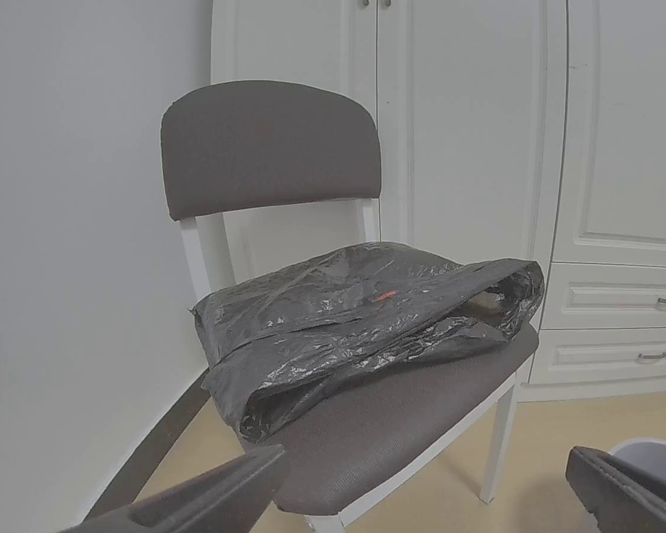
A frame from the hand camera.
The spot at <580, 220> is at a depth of 541 mm.
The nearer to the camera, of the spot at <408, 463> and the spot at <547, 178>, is the spot at <408, 463>.
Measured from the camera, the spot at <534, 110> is 512 mm away.
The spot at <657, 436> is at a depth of 440 mm.
